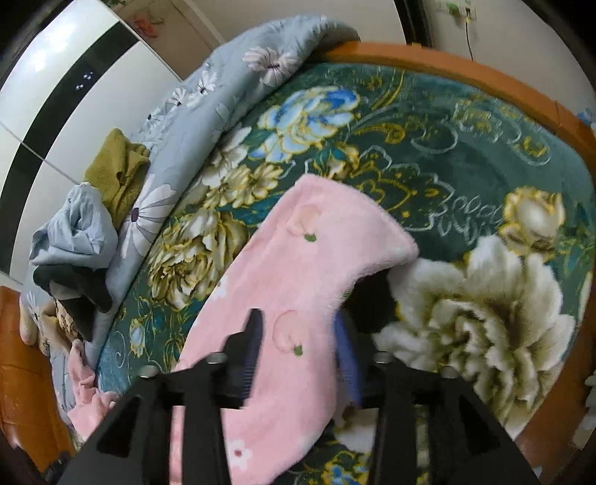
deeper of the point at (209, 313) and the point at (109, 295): the point at (109, 295)
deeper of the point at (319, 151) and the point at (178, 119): the point at (178, 119)
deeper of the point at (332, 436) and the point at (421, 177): the point at (421, 177)
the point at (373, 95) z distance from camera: 27.6 cm
